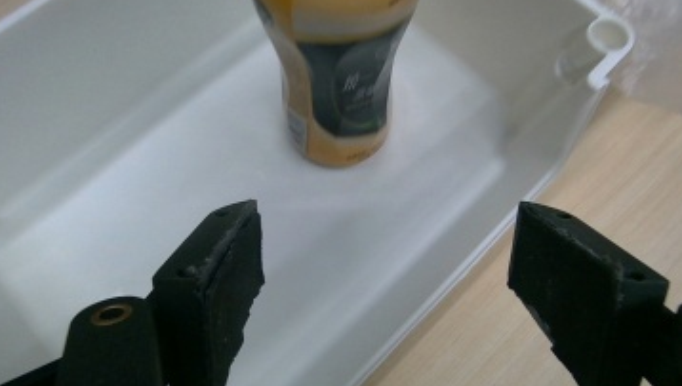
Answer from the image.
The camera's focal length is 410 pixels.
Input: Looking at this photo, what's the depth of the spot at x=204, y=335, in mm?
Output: 70
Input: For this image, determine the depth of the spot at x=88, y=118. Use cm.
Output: 23.3
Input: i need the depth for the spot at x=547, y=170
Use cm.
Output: 20.8
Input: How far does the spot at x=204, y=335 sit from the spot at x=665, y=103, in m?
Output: 0.205
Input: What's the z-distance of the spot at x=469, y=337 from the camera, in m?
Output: 0.210
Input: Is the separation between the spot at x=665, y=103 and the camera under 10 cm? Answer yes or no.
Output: no
